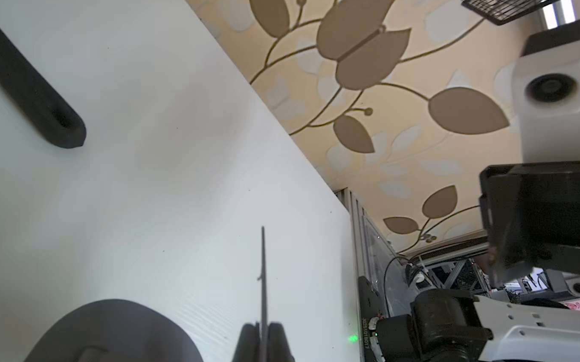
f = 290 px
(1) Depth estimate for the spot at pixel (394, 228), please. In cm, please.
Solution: Approximately 77.7 cm.
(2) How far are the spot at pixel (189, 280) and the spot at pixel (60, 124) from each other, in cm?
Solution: I'd say 14.6 cm.
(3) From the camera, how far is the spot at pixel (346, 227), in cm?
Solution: 58.5 cm.
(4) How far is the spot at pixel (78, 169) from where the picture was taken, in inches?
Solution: I'd say 7.5 in.
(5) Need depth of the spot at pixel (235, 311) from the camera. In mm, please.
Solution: I'd say 265 mm.
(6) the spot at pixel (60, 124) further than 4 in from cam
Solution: Yes.
